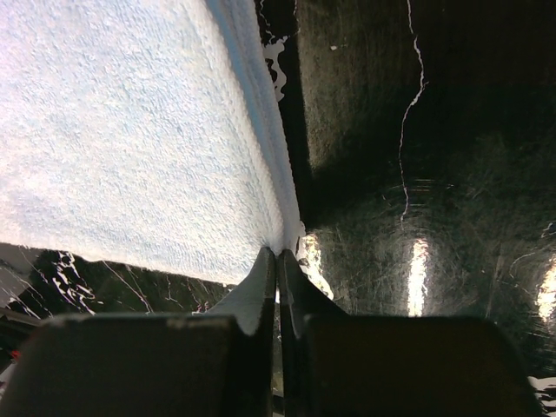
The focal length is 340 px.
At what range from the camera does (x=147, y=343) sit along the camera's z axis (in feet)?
0.11

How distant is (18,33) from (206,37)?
7.8 centimetres

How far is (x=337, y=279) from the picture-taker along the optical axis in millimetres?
162

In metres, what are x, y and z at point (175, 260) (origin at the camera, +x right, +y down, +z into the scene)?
(-0.053, 0.024, 0.170)

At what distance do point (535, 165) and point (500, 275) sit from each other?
48mm

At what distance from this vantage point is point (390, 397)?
30 millimetres

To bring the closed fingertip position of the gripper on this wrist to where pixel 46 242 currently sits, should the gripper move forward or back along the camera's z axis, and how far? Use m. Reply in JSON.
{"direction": "forward", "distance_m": 0.048}

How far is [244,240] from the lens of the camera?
144 mm

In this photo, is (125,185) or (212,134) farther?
(125,185)

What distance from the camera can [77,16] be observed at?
0.357ft

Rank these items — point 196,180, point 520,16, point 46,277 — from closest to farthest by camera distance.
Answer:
point 520,16, point 196,180, point 46,277

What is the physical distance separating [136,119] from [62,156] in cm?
5.3

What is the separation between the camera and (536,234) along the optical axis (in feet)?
0.38

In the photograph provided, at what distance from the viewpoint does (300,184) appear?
13.7 cm

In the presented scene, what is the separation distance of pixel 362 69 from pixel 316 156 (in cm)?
3.5

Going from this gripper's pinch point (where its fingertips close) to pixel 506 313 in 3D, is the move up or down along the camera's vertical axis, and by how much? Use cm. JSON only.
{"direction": "down", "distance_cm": 2.2}

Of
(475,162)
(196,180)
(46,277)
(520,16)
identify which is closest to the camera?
(520,16)

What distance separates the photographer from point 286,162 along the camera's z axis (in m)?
0.13

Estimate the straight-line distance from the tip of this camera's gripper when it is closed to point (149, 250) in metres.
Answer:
0.07

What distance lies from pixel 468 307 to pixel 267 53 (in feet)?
0.43

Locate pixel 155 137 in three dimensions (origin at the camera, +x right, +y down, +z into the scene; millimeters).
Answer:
(-48, -28, 129)

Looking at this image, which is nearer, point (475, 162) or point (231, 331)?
point (231, 331)

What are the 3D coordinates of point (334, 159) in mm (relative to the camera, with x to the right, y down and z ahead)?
(19, -19, 125)

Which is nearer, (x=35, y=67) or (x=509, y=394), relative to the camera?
(x=509, y=394)

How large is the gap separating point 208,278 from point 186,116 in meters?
0.09

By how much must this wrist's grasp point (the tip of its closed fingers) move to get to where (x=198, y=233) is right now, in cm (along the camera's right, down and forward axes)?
(-3.5, -1.0, 0.2)

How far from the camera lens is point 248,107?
0.348 feet
